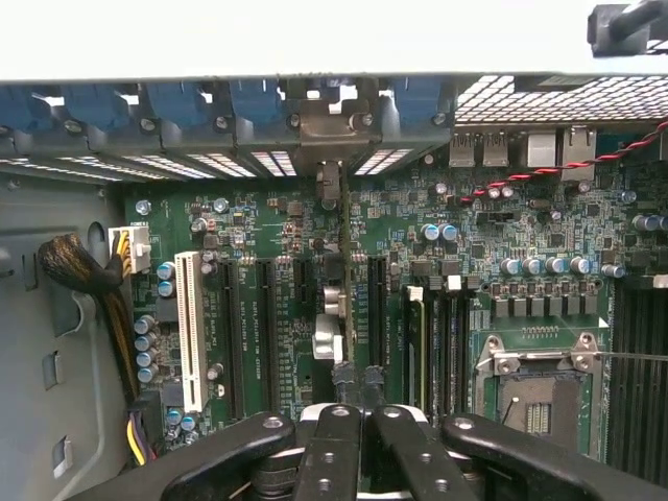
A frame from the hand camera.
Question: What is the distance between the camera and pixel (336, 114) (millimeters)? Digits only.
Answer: 114

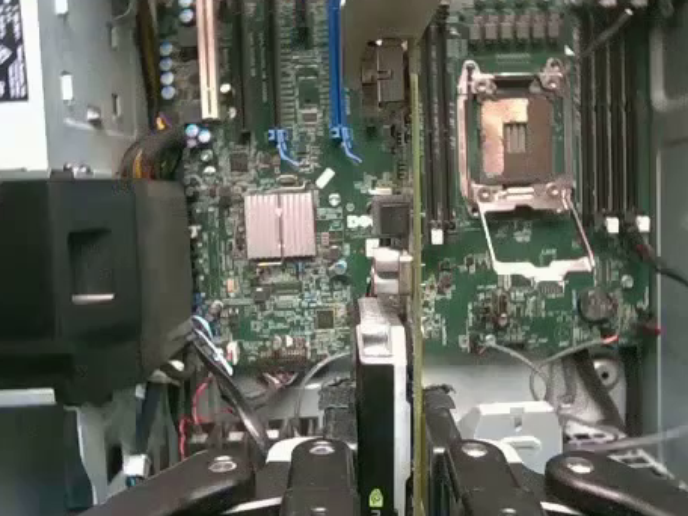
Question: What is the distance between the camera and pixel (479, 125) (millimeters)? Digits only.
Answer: 384

